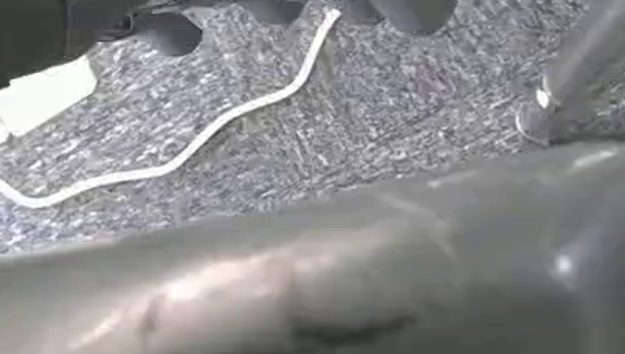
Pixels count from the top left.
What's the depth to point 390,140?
Approximately 35.3 cm.
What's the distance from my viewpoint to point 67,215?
37.3 cm from the camera.
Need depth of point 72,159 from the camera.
37.6 cm, roughly.
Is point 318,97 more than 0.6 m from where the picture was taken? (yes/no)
no
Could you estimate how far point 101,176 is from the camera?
It's roughly 37.2 cm from the lens.
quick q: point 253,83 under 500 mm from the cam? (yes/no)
yes
